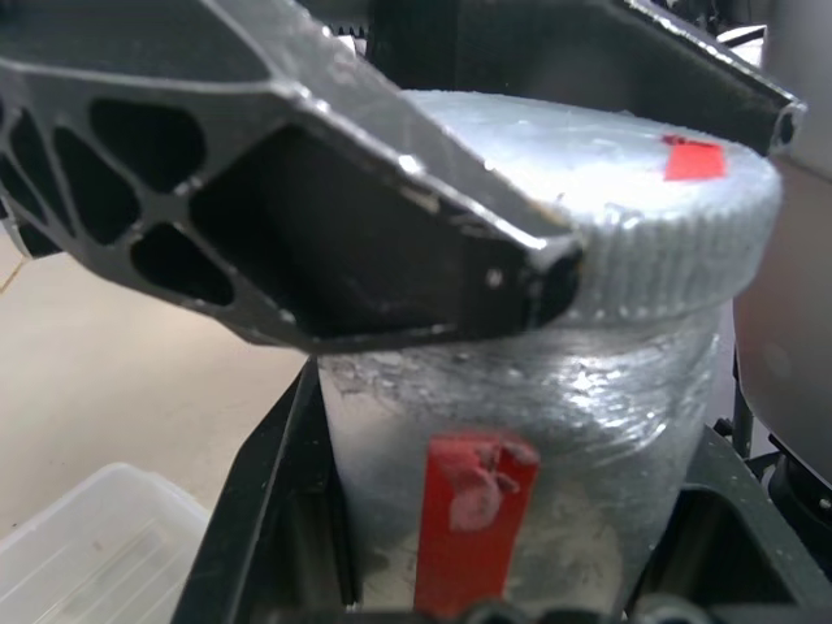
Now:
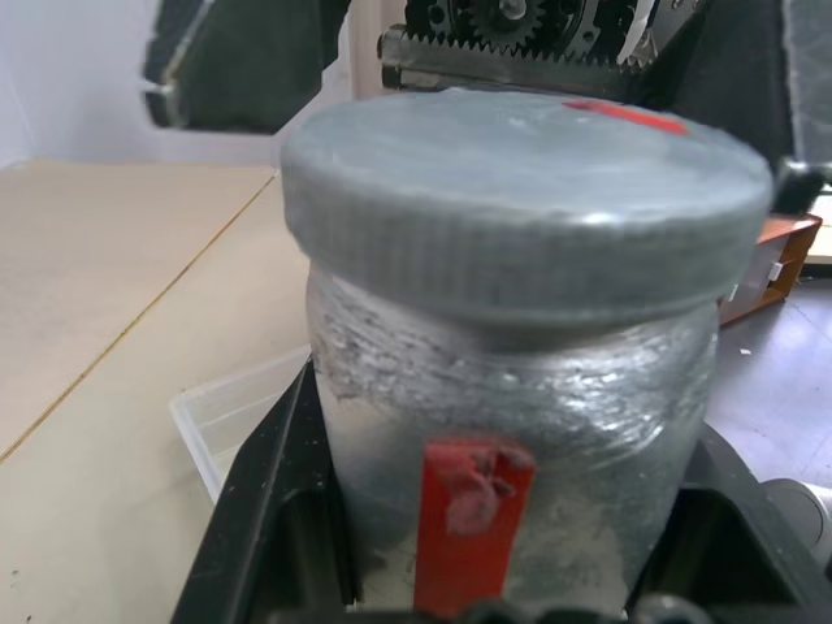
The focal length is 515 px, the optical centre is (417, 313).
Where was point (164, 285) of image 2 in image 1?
out of view
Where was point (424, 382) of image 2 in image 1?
moved
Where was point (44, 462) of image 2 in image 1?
out of view
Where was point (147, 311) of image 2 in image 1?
out of view
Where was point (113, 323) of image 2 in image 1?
out of view
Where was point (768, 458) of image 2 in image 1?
hidden
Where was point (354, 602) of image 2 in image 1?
on the gripper
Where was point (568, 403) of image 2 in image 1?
moved
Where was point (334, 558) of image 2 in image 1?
on the gripper
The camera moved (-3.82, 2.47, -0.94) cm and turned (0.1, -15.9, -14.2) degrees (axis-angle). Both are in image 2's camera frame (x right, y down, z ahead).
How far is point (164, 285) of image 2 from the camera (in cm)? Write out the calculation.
In image 1: out of view, so can't triangulate
Depth by eye ≈ 44.2 cm
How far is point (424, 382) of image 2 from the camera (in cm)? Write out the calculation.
In image 1: it moved, so can't triangulate
Depth by eye ≈ 5.7 cm
